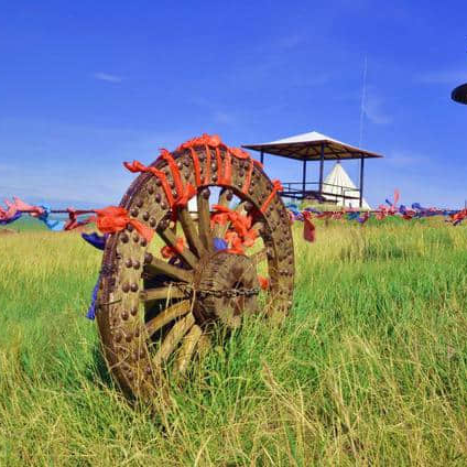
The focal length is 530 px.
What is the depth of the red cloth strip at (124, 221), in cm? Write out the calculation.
Endpoints: (95, 219), (152, 230)
Actual span ≈ 26.6 cm
Apparent span = √((152 − 95)² + (230 − 219)²) = 58 px
Distance from the camera = focal length × actual span / apparent span = 530 × 26.6 / 58 = 243.1 cm
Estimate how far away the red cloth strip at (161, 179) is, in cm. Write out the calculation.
Endpoints: (125, 161), (176, 205)
Actual span ≈ 32.8 cm
Apparent span = √((176 − 125)² + (205 − 161)²) = 67 px
Distance from the camera = focal length × actual span / apparent span = 530 × 32.8 / 67 = 259.5 cm
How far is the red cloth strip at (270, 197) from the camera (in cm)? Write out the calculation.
Endpoints: (277, 179), (262, 214)
Actual span ≈ 25.0 cm
Apparent span = √((277 − 262)² + (214 − 179)²) = 38 px
Distance from the camera = focal length × actual span / apparent span = 530 × 25.0 / 38 = 348.7 cm
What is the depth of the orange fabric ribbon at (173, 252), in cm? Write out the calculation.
Endpoints: (161, 256), (185, 242)
Actual span ≈ 15.3 cm
Apparent span = √((185 − 161)² + (256 − 242)²) = 28 px
Distance from the camera = focal length × actual span / apparent span = 530 × 15.3 / 28 = 289.6 cm
